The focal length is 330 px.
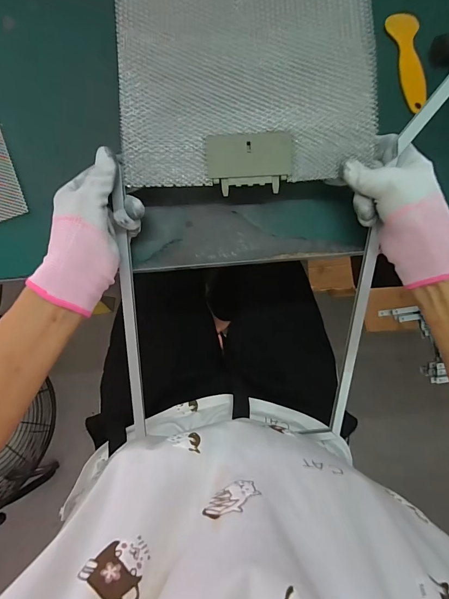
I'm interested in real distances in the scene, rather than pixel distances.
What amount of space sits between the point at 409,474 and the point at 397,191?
0.970 meters

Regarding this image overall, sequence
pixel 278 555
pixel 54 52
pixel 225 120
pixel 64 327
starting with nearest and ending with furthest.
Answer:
1. pixel 278 555
2. pixel 64 327
3. pixel 225 120
4. pixel 54 52

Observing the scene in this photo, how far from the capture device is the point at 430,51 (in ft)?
1.277

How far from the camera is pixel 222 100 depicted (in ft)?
1.093

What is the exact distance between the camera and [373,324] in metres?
0.899

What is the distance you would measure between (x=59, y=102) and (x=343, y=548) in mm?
518

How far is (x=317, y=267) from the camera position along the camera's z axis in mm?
923

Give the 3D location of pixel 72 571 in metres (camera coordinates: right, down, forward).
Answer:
(-0.085, 0.151, 0.178)

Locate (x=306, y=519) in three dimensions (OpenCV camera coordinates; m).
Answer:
(0.055, 0.147, 0.214)

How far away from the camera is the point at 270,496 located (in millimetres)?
226

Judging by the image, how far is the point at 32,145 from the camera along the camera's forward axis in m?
0.374

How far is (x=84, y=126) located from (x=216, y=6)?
0.199 meters

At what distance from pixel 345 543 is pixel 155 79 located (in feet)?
1.384

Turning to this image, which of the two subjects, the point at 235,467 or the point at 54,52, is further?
the point at 54,52

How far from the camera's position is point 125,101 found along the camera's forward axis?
32.5 centimetres

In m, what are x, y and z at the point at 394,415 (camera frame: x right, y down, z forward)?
(0.514, 0.351, 0.972)

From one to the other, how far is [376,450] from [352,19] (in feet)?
3.558

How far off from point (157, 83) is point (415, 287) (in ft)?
1.060

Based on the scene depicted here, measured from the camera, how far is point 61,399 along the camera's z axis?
0.925 m

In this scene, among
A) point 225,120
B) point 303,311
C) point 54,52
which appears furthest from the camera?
point 303,311

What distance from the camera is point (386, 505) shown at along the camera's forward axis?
240mm

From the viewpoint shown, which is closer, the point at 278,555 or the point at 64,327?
the point at 278,555

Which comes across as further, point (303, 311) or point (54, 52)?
point (303, 311)
